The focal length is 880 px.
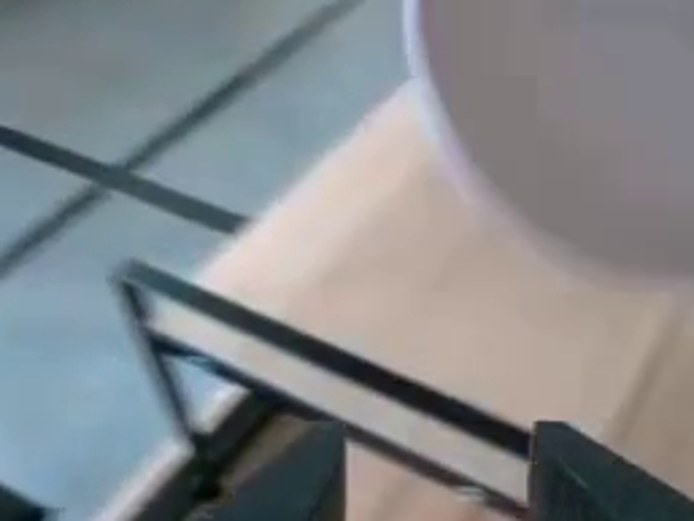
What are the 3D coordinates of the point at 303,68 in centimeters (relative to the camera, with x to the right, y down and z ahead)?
(-12.4, -55.3, 257.8)

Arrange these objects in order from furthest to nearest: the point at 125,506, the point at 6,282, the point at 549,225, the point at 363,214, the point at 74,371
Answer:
1. the point at 6,282
2. the point at 74,371
3. the point at 125,506
4. the point at 363,214
5. the point at 549,225

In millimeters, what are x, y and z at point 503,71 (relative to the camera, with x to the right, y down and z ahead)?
(52, -63, 295)

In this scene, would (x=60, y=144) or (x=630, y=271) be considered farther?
(x=60, y=144)

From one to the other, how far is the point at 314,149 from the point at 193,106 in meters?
0.442

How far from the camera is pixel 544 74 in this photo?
0.986ft

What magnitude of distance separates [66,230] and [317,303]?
1.847m

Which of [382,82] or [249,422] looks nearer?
[249,422]

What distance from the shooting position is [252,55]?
2.684 meters

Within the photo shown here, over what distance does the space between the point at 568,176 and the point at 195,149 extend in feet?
6.840

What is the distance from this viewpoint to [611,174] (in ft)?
0.993

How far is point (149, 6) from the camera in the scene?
2.996m

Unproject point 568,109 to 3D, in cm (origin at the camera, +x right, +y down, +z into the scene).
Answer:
(7.6, -5.2, 30.2)

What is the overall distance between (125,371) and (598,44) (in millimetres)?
1546

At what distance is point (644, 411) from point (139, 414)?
50.61 inches

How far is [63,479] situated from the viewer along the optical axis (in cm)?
154.1

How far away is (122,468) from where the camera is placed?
1.546 metres

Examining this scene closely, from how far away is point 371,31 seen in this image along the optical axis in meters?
2.711

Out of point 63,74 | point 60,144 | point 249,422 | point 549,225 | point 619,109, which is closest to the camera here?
point 549,225

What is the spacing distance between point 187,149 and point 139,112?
10.94 inches

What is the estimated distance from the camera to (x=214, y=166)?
224.7cm

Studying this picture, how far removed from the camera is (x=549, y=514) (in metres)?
0.093
